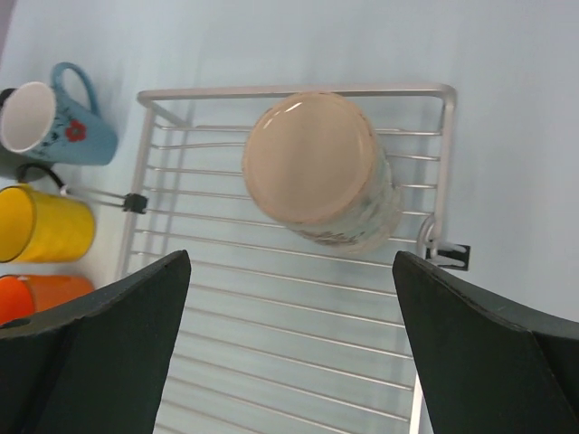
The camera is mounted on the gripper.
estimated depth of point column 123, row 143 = 47 cm
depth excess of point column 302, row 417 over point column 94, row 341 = 26 cm
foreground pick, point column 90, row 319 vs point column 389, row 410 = Point column 90, row 319
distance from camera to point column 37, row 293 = 37 cm
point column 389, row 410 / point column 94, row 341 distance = 31 cm
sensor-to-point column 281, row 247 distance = 38 cm
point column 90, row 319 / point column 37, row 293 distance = 37 cm
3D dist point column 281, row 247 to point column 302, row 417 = 17 cm
